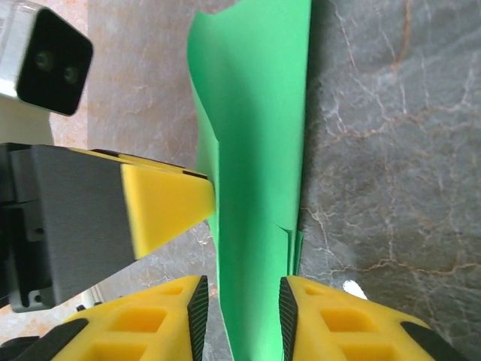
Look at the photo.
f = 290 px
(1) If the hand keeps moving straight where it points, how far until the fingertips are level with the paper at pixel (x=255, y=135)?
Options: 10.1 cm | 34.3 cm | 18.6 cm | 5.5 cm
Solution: 5.5 cm
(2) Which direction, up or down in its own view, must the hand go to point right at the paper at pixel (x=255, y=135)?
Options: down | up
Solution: up
